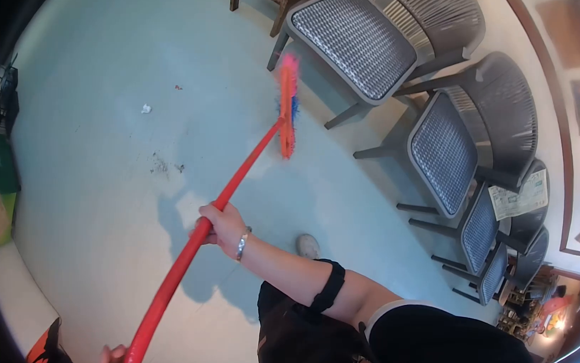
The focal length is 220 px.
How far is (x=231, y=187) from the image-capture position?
0.404 m

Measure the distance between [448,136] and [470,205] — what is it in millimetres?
400

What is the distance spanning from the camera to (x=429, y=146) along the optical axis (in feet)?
2.347

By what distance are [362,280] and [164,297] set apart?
278mm

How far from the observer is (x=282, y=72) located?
0.685m

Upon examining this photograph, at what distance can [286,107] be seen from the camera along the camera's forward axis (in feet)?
2.385

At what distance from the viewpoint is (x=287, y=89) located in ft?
2.290

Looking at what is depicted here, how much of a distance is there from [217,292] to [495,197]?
1.594 meters

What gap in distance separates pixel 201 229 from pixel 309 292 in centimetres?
18.5

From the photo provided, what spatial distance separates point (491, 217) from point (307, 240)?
1138 millimetres

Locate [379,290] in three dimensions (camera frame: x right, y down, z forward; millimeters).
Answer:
(131, 161, 274)

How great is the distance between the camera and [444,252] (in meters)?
1.203

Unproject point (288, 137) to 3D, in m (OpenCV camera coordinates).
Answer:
(-0.008, -0.169, 0.830)

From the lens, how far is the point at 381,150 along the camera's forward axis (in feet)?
3.632

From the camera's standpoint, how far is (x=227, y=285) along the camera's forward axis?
0.950m

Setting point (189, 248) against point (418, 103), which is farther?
point (418, 103)

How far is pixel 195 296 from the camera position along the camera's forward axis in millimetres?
822

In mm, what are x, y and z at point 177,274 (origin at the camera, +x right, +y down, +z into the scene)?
(-154, 122, 245)

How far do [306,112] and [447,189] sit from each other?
2.418 ft

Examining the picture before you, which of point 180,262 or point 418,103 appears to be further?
point 418,103
